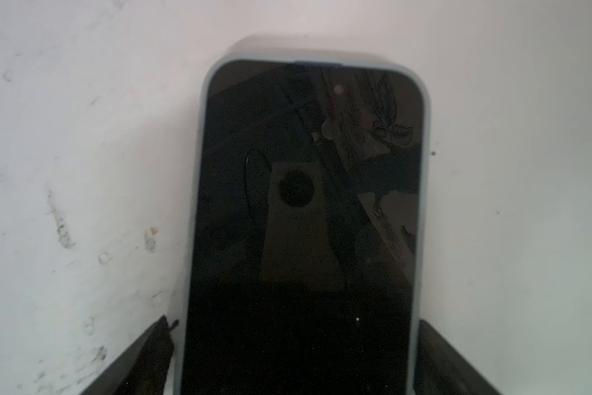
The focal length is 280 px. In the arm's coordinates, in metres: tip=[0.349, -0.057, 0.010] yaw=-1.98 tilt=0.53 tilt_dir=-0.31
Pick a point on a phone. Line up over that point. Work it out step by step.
Phone: at (297, 348)
Spot straight below the gripper: (285, 335)
Error right in the picture ≈ 0.004 m
Error up in the picture ≈ 0.001 m
Picture right, in the arm's axes = (cos(yaw), sin(yaw)) = (cos(-1.98), sin(-1.98)) = (-0.398, -0.917)
Picture up, in the arm's axes = (-sin(yaw), cos(yaw)) = (0.917, -0.398)
Move = error right * picture right + error up * picture up = 0.004 * (-0.398, -0.917) + 0.001 * (0.917, -0.398) = (-0.001, -0.004) m
Goal = tip + move = (0.349, -0.057) + (-0.001, -0.004) = (0.348, -0.061) m
Length of the move = sqrt((-0.001)^2 + (-0.004)^2) = 0.004 m
Lined up before the move (within 0.02 m)? 0.004 < 0.02, so yes
